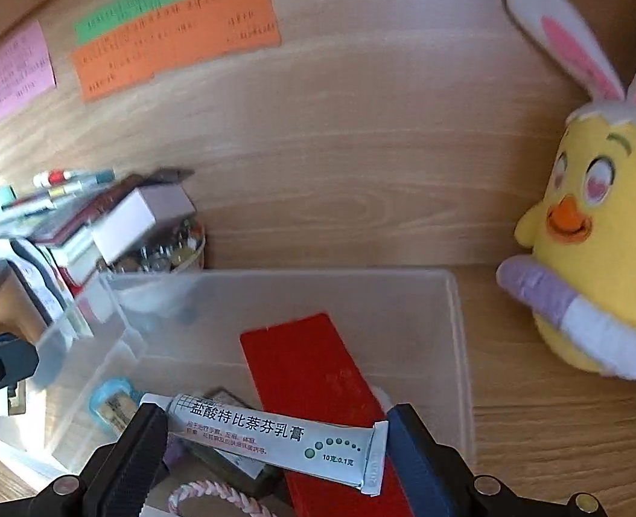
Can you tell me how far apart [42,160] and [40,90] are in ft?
0.293

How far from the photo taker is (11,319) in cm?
22.5

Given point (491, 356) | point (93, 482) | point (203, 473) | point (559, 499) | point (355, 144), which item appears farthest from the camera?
point (355, 144)

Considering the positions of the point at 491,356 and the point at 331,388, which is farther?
the point at 491,356

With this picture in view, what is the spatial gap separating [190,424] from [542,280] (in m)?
0.193

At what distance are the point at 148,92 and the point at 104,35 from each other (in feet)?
0.261

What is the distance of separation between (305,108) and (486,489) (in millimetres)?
287

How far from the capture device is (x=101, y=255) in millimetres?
322

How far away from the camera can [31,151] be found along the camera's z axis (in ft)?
1.115

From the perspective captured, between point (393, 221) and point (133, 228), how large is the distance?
0.225m

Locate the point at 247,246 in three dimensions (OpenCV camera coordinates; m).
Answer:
(-0.069, -0.012, 0.364)

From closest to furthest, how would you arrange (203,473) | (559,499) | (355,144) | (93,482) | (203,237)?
(93,482) → (559,499) → (203,473) → (355,144) → (203,237)

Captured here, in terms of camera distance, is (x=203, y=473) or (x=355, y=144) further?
(x=355, y=144)

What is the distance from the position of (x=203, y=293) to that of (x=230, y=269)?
138 millimetres

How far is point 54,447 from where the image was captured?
18.5 centimetres

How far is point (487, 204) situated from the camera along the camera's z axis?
0.303 m

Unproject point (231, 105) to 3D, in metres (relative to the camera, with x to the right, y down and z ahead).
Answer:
(-0.070, -0.133, 0.296)

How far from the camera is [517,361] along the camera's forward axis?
0.761 ft

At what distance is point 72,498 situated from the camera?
54 mm

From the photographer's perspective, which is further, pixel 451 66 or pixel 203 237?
pixel 203 237

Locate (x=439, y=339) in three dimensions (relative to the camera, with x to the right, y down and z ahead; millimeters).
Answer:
(70, 44, 203)

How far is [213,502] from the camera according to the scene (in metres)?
0.167

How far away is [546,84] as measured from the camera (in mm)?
236
